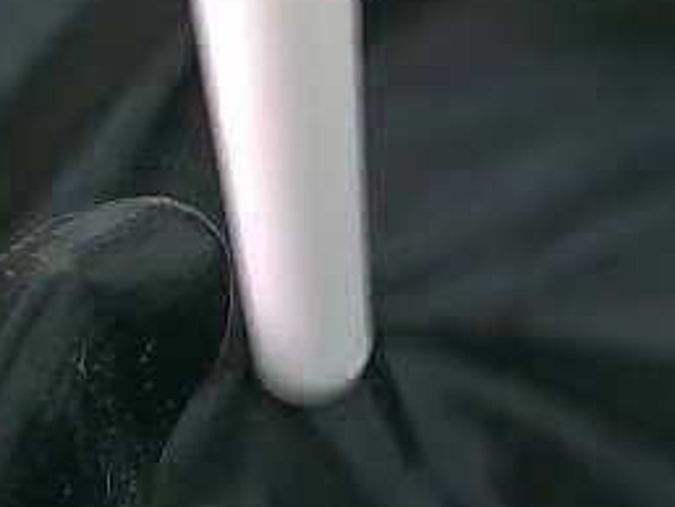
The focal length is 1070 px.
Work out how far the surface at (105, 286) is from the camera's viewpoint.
About 8.0 cm.

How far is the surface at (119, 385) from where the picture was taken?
About 8.0 cm.

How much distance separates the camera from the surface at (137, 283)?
About 8.4 cm.

